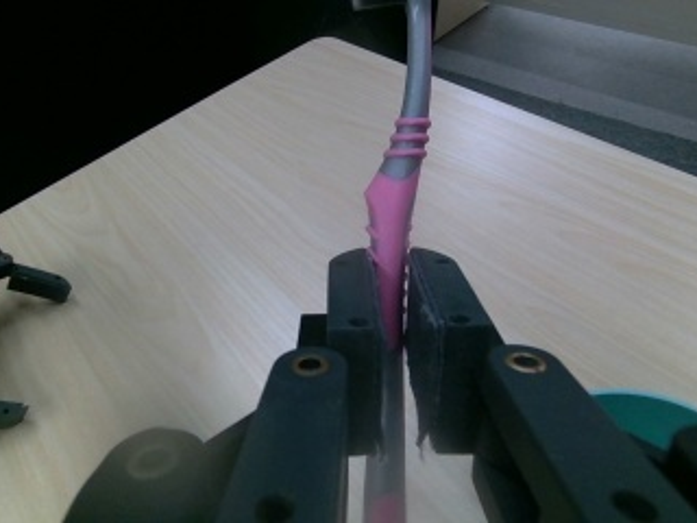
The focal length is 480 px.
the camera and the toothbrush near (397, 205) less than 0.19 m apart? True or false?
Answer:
true
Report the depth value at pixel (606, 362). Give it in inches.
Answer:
10.8 in
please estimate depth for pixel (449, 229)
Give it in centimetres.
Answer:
35.4 cm
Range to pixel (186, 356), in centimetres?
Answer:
31.6 cm
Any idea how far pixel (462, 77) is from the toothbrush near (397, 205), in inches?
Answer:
71.5 in
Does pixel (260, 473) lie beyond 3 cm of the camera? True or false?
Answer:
true
